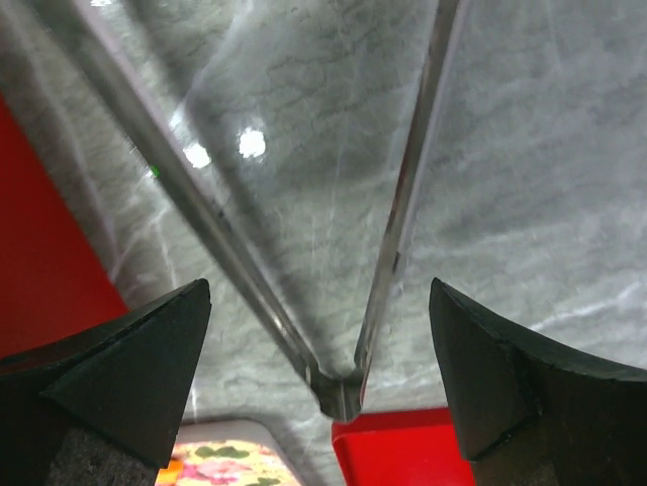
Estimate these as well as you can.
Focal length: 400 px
Operator: Estimate depth: the surface at x=486, y=225.
Robot: 0.153 meters
Operator: Estimate depth: the surface at x=476, y=231.
Robot: 0.155 meters
Operator: Estimate depth: the surface at x=310, y=205.
Robot: 0.146 meters
Operator: Estimate depth: the surface at x=242, y=455.
Robot: 0.271 meters
Operator: Estimate depth: the surface at x=198, y=16.
Robot: 0.107 meters
Operator: Estimate depth: the surface at x=513, y=334.
Robot: 0.092 meters
Operator: Please report the distance between the lens and the surface at x=461, y=379.
Robot: 0.111 meters
